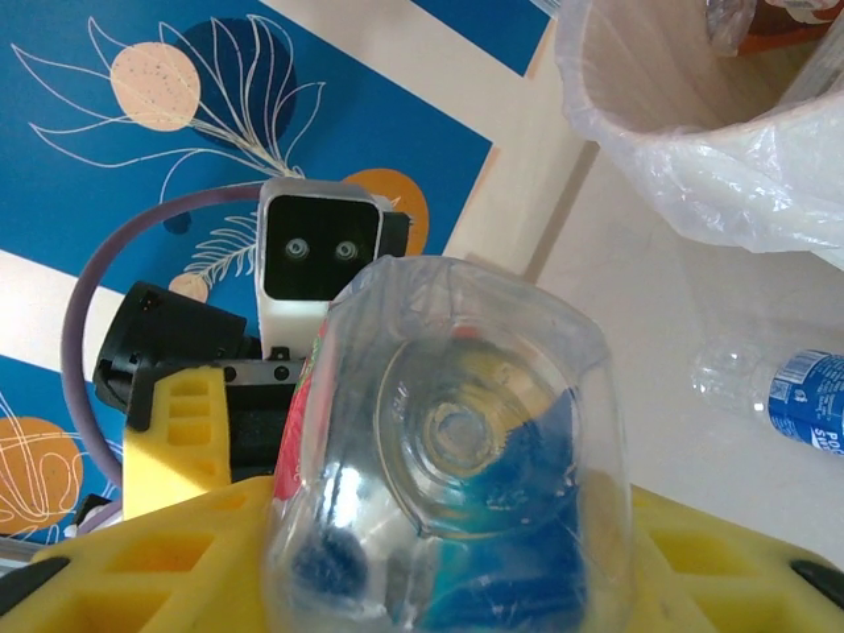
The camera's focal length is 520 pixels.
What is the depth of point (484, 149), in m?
0.781
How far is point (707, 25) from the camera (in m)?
0.291
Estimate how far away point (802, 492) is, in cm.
36.4
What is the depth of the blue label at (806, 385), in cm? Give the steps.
Actual span ≈ 6.0 cm
Opposite edges: (806, 351), (806, 442)
Apparent span = 442 − 351 = 91 px
Depth = focal length × actual span / apparent span = 520 × 6.0 / 91 = 34.3 cm
